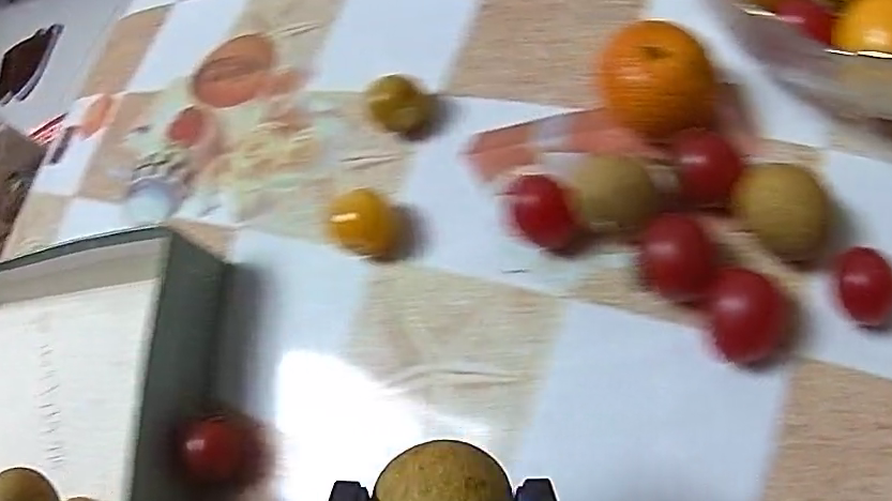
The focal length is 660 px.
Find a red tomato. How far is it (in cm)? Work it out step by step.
Position in the image: (677, 256)
Edge pixels: (678, 214), (678, 302)
Apparent span = 302 - 214 = 88 px
Real span ≈ 2.3 cm
Depth = focal length * real span / apparent span = 660 * 2.3 / 88 = 17.2 cm
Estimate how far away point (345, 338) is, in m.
0.21
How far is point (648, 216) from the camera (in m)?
0.17
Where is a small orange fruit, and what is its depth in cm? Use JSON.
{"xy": [891, 18], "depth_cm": 13.2}
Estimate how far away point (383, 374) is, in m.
0.20
